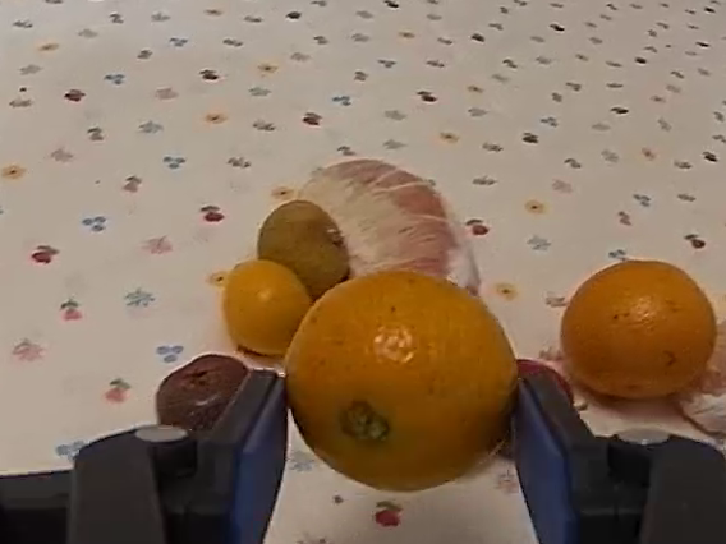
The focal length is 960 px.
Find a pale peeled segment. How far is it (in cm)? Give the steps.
Location: (391, 217)
Edge pixels: (350, 262), (441, 199)
Span in pixels = sqrt((441 - 350)**2 + (262 - 199)**2) = 111 px
Physical span ~ 3.5 cm
Distance = focal length * physical span / span in pixels = 960 * 3.5 / 111 = 30.3 cm
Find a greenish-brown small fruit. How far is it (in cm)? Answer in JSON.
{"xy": [299, 234], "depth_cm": 26.7}
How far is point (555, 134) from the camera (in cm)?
39.3
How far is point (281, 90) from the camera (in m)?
0.373
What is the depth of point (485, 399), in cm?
14.4
